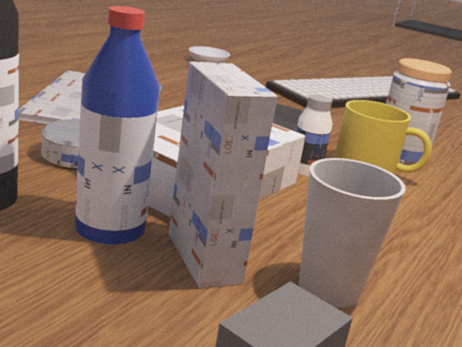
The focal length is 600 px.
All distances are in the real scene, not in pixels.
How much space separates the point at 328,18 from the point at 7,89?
5.779ft

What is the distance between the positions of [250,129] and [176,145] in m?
0.186

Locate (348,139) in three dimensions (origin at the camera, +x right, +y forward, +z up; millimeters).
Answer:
(153, 785, 45)

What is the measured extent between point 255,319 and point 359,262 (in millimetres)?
146

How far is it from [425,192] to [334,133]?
0.214 m

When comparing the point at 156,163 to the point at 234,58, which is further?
the point at 234,58

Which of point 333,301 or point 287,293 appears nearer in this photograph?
point 287,293

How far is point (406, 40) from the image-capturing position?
76.53 inches

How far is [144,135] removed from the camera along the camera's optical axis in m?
0.534

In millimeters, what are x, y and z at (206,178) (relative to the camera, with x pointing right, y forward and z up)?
(-21, 497, -4)

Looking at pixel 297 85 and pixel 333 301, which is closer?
pixel 333 301

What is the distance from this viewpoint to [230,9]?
6.582 ft

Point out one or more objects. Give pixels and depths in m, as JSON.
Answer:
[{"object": "cup", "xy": [345, 227], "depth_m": 0.483}, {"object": "bottle", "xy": [315, 131], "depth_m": 0.763}]

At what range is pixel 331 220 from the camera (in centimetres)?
48.6

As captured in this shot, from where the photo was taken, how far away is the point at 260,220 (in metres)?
0.653

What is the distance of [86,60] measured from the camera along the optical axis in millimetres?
1152

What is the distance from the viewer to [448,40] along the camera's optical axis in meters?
2.081

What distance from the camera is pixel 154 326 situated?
0.465 metres
